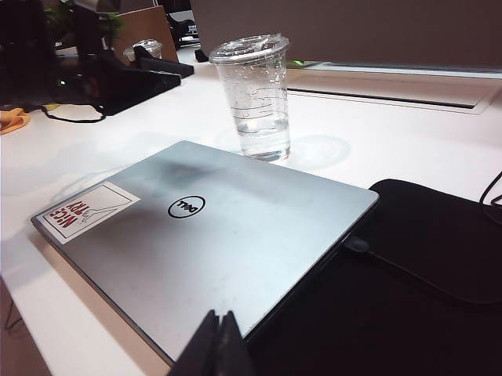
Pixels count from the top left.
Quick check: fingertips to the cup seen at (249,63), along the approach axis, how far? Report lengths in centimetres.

33.2 cm

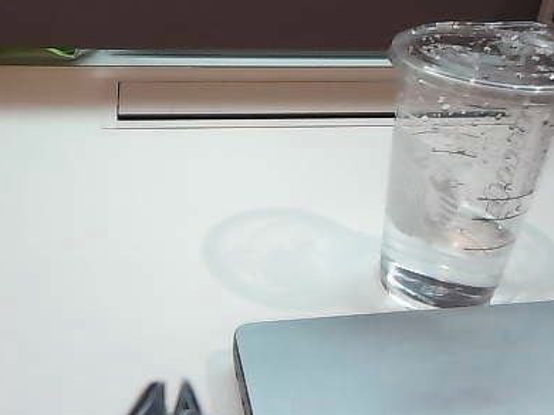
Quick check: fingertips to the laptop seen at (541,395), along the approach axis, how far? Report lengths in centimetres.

13.6 cm

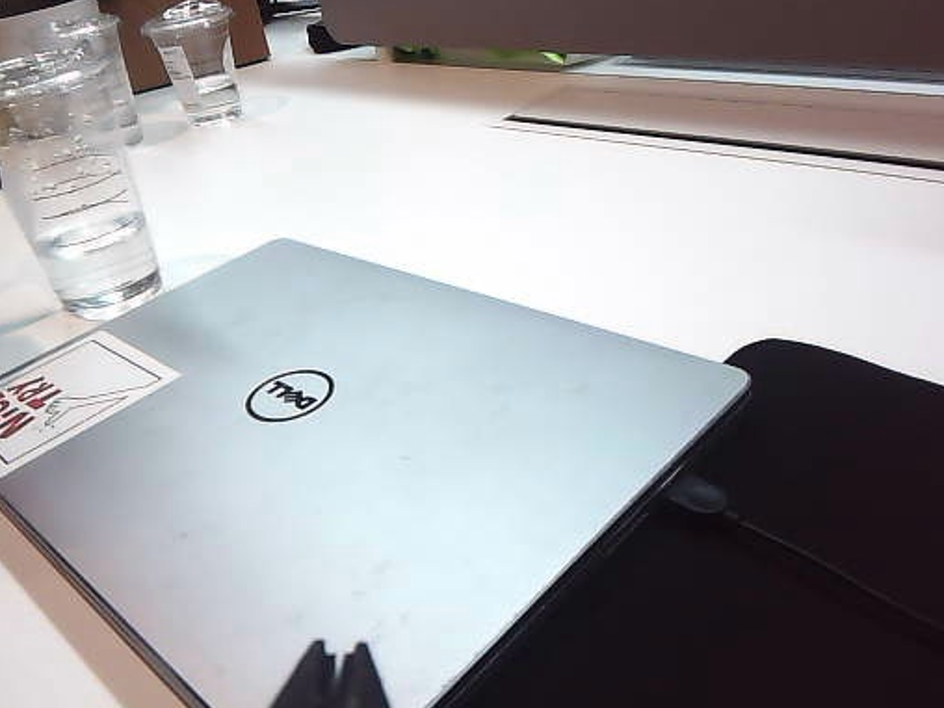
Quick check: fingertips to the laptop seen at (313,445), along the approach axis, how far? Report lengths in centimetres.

20.9 cm

